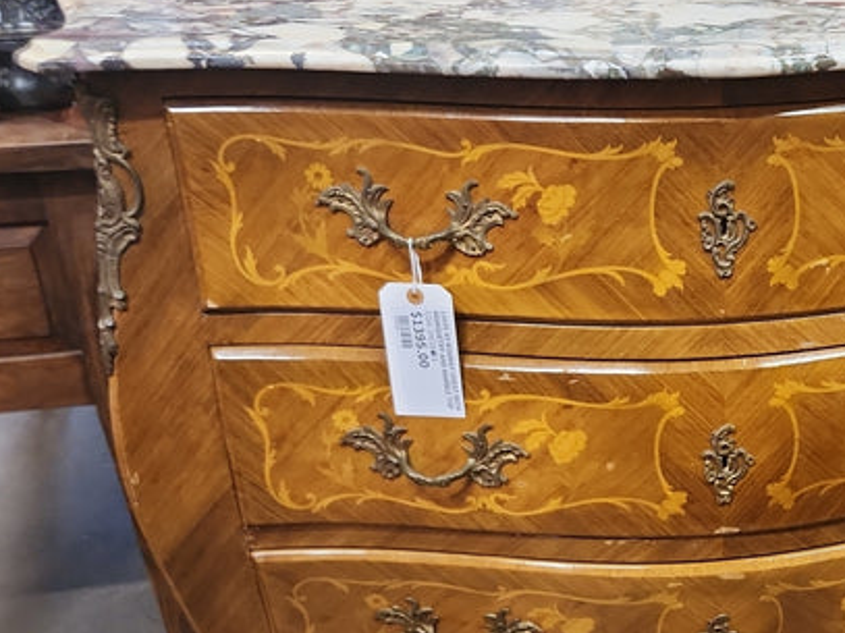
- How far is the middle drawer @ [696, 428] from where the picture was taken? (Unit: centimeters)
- 186.9 cm.
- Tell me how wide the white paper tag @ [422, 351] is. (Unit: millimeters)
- 68 mm.
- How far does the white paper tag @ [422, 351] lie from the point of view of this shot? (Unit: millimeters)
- 1825 mm.
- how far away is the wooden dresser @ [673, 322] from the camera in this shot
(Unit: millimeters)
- 1827 mm.
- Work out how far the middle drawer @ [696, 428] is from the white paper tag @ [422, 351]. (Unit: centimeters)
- 26.5 cm.
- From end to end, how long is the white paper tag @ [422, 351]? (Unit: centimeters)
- 12.7 cm.
